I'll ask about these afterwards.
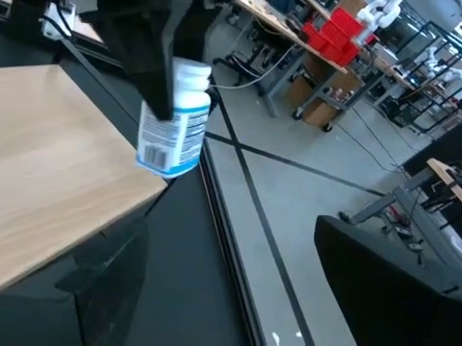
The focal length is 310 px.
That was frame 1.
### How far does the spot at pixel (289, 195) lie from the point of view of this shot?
8.1 feet

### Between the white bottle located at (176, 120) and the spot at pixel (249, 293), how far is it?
1.1 feet

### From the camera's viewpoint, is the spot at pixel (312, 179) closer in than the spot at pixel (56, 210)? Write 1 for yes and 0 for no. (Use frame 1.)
0

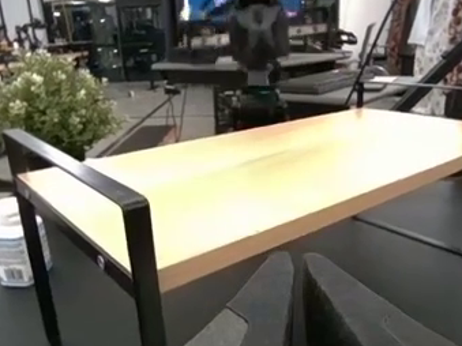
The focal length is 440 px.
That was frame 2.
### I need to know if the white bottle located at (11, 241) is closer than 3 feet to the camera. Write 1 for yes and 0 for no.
1

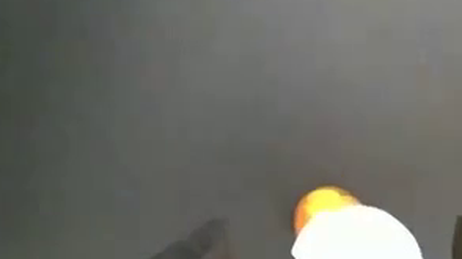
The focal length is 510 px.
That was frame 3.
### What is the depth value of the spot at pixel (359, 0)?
0.5 feet

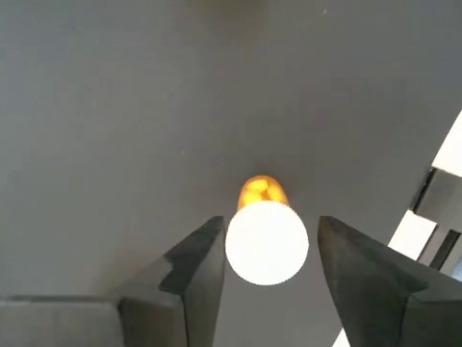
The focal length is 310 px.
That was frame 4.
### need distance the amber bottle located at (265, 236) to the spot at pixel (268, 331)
0.3 feet

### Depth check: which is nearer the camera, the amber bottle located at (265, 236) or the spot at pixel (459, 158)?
the amber bottle located at (265, 236)

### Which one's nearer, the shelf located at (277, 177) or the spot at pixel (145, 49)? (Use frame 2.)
the shelf located at (277, 177)

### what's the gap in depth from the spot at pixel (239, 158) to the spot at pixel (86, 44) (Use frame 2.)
14.2 feet

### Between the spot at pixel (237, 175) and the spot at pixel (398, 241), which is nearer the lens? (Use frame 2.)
the spot at pixel (237, 175)

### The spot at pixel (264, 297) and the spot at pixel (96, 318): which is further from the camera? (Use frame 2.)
the spot at pixel (96, 318)

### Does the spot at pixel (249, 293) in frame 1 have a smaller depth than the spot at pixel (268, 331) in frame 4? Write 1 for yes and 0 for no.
0

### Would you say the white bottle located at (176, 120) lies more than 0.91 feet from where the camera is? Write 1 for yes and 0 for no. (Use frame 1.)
0

